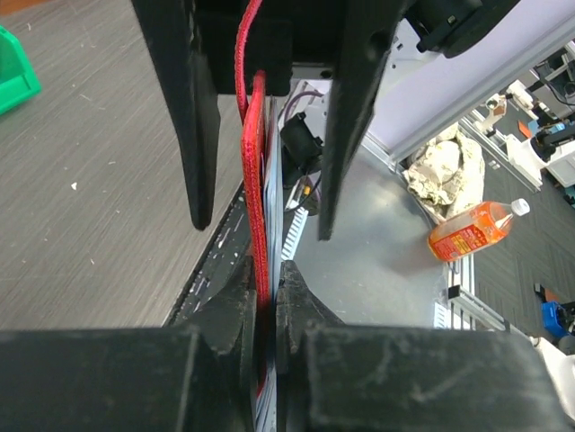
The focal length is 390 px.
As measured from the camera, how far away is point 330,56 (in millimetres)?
180

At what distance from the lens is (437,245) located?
87.9cm

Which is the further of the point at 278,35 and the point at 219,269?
the point at 219,269

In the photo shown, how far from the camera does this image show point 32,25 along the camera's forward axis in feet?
1.844

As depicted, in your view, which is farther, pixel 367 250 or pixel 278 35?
pixel 367 250

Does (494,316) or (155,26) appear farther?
(494,316)

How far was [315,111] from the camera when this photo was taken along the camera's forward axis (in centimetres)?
58.4

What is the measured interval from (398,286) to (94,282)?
554 mm

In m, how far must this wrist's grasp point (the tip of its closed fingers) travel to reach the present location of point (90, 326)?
0.372

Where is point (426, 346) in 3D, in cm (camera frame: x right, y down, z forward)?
(1.2, 1.1, 3.4)

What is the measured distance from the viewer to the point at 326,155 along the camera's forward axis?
6.18 inches

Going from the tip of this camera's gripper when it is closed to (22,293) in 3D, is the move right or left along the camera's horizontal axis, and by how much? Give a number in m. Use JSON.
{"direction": "left", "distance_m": 0.280}

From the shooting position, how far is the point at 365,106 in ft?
0.483

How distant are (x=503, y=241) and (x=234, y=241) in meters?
3.259

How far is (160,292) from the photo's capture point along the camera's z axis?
497mm

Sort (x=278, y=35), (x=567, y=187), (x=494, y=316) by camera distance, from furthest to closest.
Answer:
(x=567, y=187) → (x=494, y=316) → (x=278, y=35)

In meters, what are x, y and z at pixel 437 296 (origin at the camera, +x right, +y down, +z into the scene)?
(0.316, 0.171, 0.834)

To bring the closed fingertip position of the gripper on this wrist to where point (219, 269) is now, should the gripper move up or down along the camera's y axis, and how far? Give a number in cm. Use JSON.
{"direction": "down", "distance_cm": 5.9}

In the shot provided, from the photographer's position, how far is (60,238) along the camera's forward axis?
0.455 m

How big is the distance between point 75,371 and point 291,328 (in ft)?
0.173

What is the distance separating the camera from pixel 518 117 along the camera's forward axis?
4.289ft

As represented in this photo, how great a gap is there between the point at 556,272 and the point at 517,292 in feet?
2.996

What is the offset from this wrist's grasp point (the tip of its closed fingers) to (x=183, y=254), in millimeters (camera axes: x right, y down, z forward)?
(-138, 35, 392)

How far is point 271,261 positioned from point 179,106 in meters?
0.077

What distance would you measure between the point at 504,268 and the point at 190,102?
3.416 m

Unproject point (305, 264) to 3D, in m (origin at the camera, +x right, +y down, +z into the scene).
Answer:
(0.030, 0.082, 0.662)

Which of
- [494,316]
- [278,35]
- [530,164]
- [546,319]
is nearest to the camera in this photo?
[278,35]
